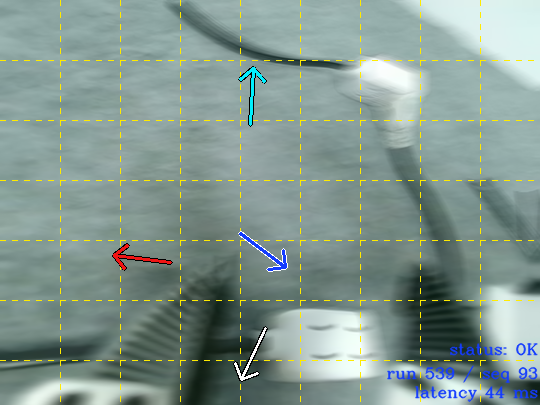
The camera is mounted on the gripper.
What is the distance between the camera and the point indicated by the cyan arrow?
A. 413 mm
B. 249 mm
B. 249 mm
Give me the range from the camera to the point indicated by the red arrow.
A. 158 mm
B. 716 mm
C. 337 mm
A. 158 mm
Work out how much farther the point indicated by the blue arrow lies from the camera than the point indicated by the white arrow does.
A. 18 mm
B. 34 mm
B. 34 mm
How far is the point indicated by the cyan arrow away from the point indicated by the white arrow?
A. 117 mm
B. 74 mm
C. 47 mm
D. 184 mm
D. 184 mm
